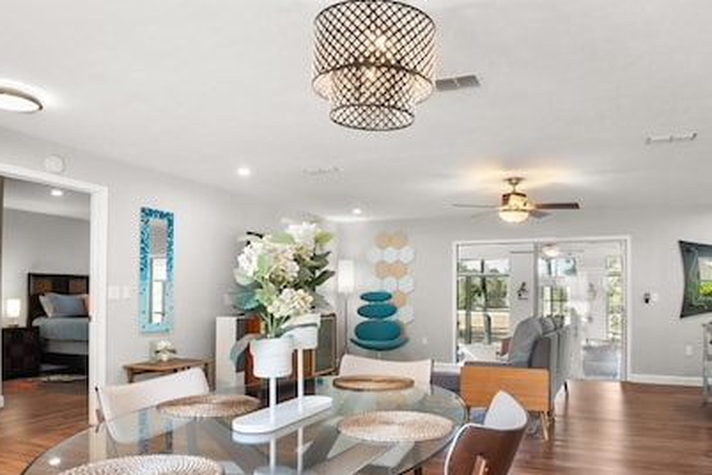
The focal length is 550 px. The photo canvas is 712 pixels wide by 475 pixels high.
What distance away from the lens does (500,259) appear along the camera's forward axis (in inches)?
314

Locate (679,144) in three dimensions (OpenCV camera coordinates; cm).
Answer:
(248, -70, 416)

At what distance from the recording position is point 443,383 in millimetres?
4933

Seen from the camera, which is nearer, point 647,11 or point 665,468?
point 647,11

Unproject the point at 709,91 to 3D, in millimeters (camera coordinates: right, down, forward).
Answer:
(2004, -819, 3098)

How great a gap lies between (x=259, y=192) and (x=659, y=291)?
17.2 ft

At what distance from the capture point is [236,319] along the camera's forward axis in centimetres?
582

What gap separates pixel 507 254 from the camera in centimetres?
793

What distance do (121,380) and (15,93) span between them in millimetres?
2477

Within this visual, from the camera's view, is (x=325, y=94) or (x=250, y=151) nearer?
(x=325, y=94)

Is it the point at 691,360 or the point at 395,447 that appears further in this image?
the point at 691,360

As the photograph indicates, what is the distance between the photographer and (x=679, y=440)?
4033 mm

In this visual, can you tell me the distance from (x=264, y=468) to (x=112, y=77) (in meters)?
2.53

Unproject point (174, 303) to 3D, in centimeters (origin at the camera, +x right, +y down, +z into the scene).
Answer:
(-176, 66, 542)

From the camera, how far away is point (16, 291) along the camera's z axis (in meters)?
8.24

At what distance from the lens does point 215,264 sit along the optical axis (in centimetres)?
602

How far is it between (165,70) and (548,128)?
2.47 m

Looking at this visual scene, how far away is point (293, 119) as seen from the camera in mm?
3794

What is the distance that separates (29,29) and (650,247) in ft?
22.9

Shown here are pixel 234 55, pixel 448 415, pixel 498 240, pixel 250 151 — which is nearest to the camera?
pixel 448 415

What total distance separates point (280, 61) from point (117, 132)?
5.97 ft

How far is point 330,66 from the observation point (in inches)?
79.5

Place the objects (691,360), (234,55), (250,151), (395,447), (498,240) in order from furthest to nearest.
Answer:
(498,240) > (691,360) > (250,151) > (234,55) > (395,447)
